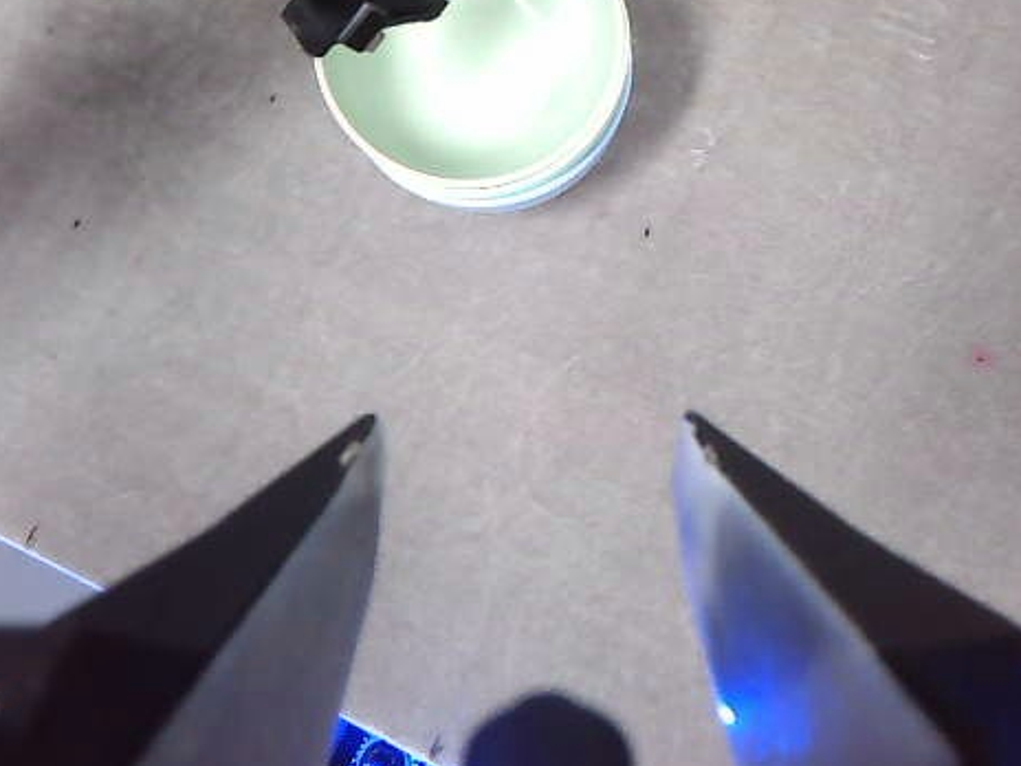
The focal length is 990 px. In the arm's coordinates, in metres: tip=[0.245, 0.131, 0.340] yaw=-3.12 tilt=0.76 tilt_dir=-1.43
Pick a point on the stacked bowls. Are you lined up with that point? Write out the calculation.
Stacked bowls: pixel (480, 53)
Going straight down, the gripper lands at: (605, 583)
Gap right in the picture ≈ -0.058 m
Gap up in the picture ≈ 0.253 m
Picture right, in the arm's axes = (cos(yaw), sin(yaw)) = (cos(-3.12), sin(-3.12)) = (-1.000, -0.022)
Picture up, in the arm's axes = (-sin(yaw), cos(yaw)) = (0.022, -1.000)
Move = gap right * picture right + gap up * picture up = -0.058 * (-1.000, -0.022) + 0.253 * (0.022, -1.000) = (0.064, -0.252) m
Target = tip + move = (0.245, 0.131) + (0.064, -0.252) = (0.309, -0.121) m
Distance to move = sqrt(0.064^2 + (-0.252)^2) = 0.260 m
Lined up (within 0.02 m)? 0.260 >= 0.02, so no
